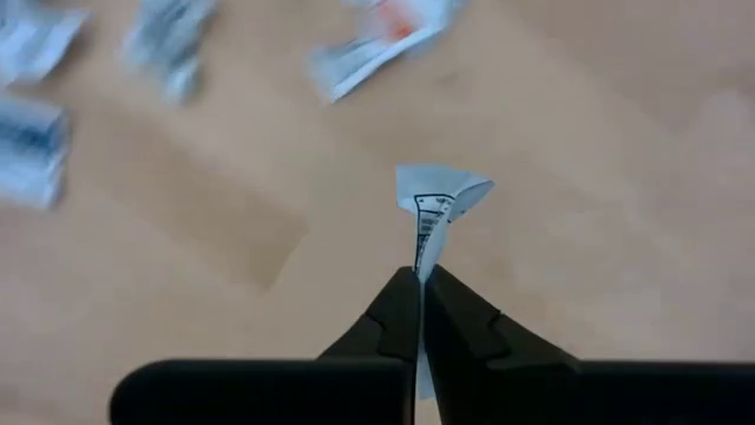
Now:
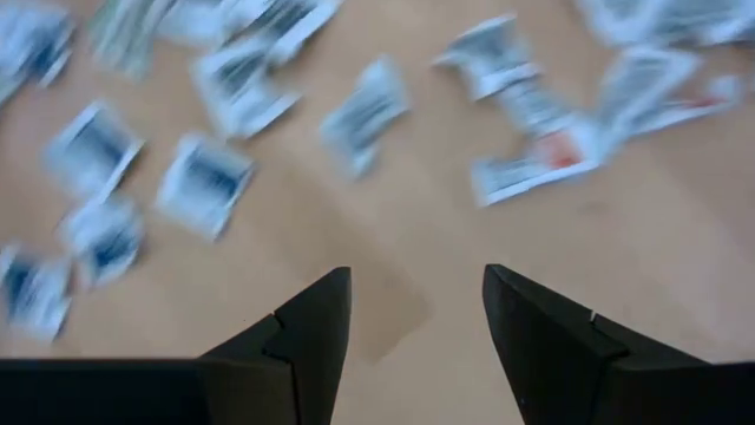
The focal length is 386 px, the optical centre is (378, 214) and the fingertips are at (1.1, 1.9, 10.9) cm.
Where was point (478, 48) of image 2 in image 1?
out of view
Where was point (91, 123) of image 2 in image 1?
out of view
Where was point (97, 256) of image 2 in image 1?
out of view
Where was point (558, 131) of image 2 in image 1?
out of view
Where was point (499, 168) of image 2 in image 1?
[338, 53]
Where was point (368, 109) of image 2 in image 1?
[167, 13]
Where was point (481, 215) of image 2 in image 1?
[332, 113]
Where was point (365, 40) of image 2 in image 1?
out of view
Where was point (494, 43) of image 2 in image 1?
out of view
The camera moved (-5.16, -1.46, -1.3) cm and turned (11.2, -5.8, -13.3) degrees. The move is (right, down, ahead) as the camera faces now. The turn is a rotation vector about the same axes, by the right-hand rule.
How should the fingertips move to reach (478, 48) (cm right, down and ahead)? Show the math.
Match in image 1: out of view, so can't triangulate
Depth by eye ≈ 20.0 cm
Right of the camera = (x - centre x) × depth / focal length = (478 - 378) × 20.0 / 386 = 5.2 cm
Down from the camera = (y - centre y) × depth / focal length = (48 - 214) × 20.0 / 386 = -8.6 cm
From the fingertips = (right, down, depth) - fingertips = (5.2, -8.6, 20.0) - (1.1, 1.9, 10.9) = (4.1, -10.5, 9.1) cm
Between the fingers? no
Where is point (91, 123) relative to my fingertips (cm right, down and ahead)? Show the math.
Match in image 1: out of view, so can't triangulate
Depth by eye ≈ 23.9 cm
Right of the camera ≈ -18.0 cm
Down from the camera ≈ -5.7 cm
From the fingertips = (right, down, depth) - fingertips = (-18.0, -5.7, 23.9) - (1.1, 1.9, 10.9) = (-19.1, -7.6, 13.0) cm
Between the fingers? no
